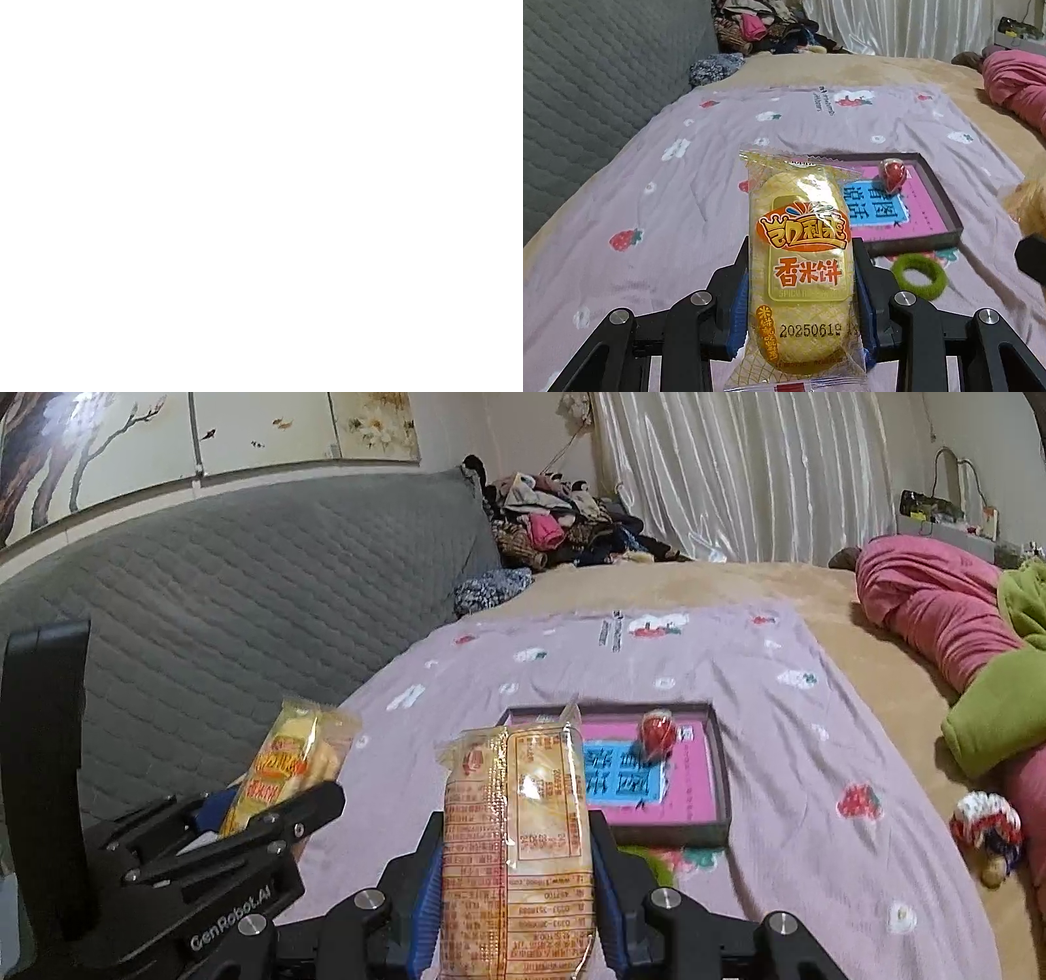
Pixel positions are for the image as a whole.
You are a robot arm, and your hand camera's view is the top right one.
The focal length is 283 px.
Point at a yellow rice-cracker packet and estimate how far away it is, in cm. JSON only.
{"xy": [800, 206], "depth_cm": 11.1}
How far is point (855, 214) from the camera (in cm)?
46.1
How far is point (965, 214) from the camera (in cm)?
44.1
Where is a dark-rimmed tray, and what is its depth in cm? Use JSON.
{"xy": [946, 220], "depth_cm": 42.7}
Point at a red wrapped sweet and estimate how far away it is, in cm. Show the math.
Location: (893, 175)
Opposite edges: (887, 159), (900, 190)
Apparent span = sqrt((900 - 887)^2 + (190 - 159)^2) = 34 px
True span ≈ 6.1 cm
Depth = focal length * true span / apparent span = 283 * 6.1 / 34 = 50.8 cm
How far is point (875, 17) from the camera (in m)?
2.32
